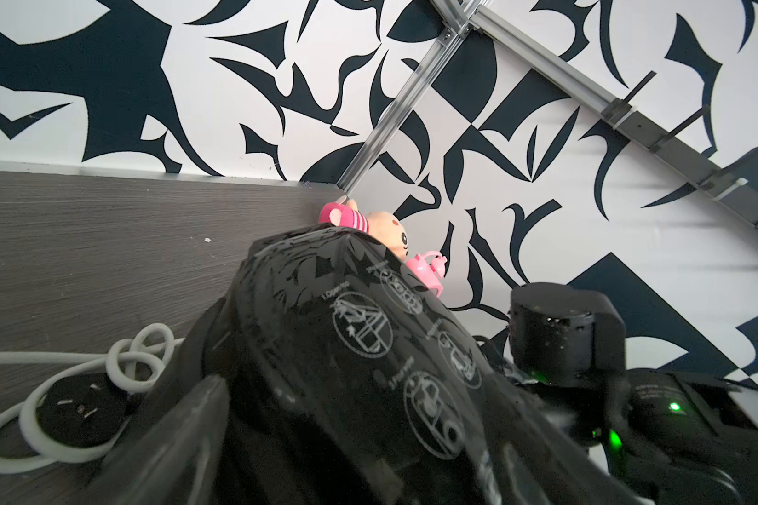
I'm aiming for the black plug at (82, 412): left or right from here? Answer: Left, as far as I can tell.
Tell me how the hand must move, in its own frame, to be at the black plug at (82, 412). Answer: Move the gripper 179mm to the left, 115mm down and 69mm forward.
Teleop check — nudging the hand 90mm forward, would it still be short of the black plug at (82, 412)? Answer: No
